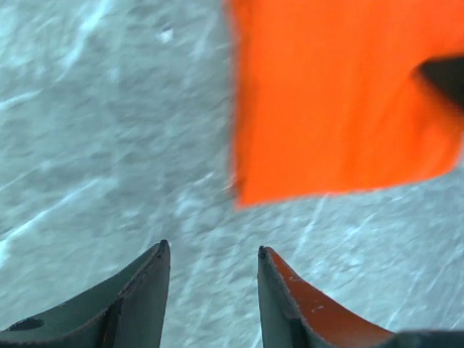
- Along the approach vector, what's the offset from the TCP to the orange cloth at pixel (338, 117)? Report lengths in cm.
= 20.1
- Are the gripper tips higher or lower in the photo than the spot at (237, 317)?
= higher
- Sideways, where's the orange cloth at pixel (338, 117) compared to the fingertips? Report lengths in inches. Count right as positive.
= +3.9
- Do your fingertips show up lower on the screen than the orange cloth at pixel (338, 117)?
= yes
